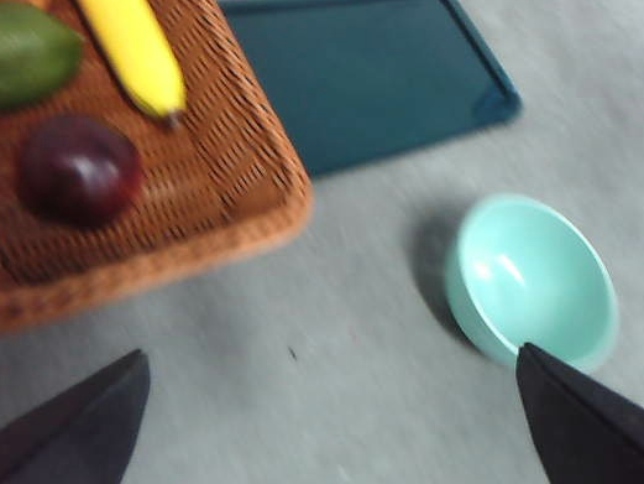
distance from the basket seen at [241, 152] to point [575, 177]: 33 centimetres
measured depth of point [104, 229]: 33 centimetres
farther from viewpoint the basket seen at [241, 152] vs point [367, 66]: Point [367, 66]
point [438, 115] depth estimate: 48 centimetres
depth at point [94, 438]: 10 centimetres
